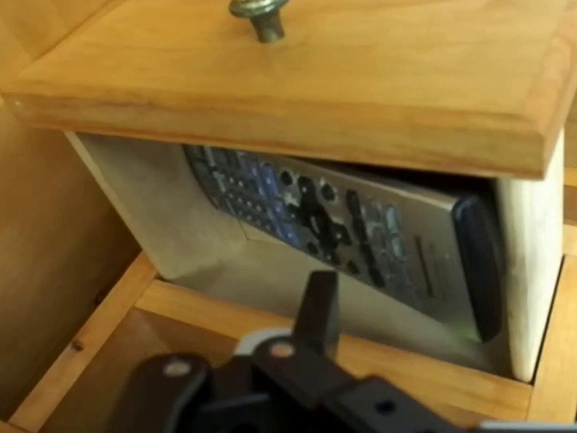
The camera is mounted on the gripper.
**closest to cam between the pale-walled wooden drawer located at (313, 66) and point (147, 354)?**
the pale-walled wooden drawer located at (313, 66)

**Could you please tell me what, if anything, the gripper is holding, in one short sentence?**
The gripper does not appear to be holding anything.

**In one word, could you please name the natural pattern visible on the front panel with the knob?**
Grain

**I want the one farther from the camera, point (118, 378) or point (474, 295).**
point (118, 378)

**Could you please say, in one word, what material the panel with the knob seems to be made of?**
Wood

